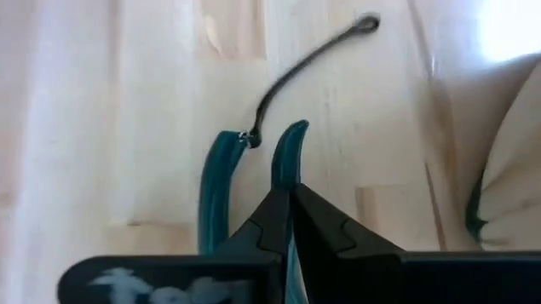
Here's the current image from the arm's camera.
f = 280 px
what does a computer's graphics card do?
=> It handles rendering images and sending them to the display.
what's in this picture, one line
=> A black gripper is over a light wood surface, next to a tool with two curved teal handles and a thin dark piece at the end of one of them.
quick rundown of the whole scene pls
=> The camera looks down at a pale wooden surface with a bright glare near the top right. A tool with two curved teal handles lies near the middle, partly hidden by the black gripper along the bottom. Part of a cream-coloured item with a dark green edge shows at the right side.
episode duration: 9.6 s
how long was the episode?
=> 9.6 s
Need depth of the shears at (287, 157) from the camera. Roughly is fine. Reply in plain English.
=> The distance from the camera to the shears at (287, 157) comes out to 15 cm.
